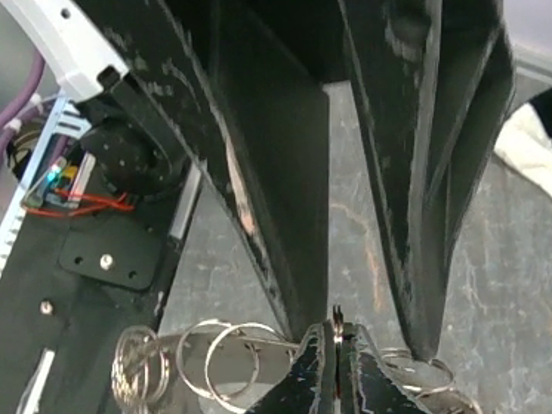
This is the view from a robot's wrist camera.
**Question:** depth from camera for the point at x=194, y=275
[A] 26.3 cm
[B] 50.8 cm
[C] 98.2 cm
**Answer:** B

**Question:** depth from camera for the point at x=67, y=21
[A] 37.8 cm
[B] 79.9 cm
[C] 169.0 cm
[D] 17.9 cm
**Answer:** A

**Question:** depth from camera for the point at x=391, y=71
[A] 21.7 cm
[B] 39.6 cm
[C] 11.9 cm
[D] 72.4 cm
**Answer:** C

**Question:** depth from camera for the point at x=511, y=27
[A] 281.7 cm
[B] 70.5 cm
[C] 562.9 cm
[D] 140.9 cm
**Answer:** B

**Question:** depth from camera for the point at x=71, y=383
[A] 45.8 cm
[B] 23.3 cm
[C] 90.2 cm
[D] 11.8 cm
**Answer:** A

**Question:** depth from camera for the point at x=459, y=287
[A] 53.9 cm
[B] 93.9 cm
**Answer:** A

**Question:** the depth at the point at x=261, y=164?
[A] 14.8 cm
[B] 28.3 cm
[C] 54.3 cm
**Answer:** A

**Question:** The point at x=391, y=71 is how far from the point at x=194, y=275?
[A] 66.5 cm
[B] 40.6 cm
[C] 108.9 cm
[D] 178.3 cm
**Answer:** B

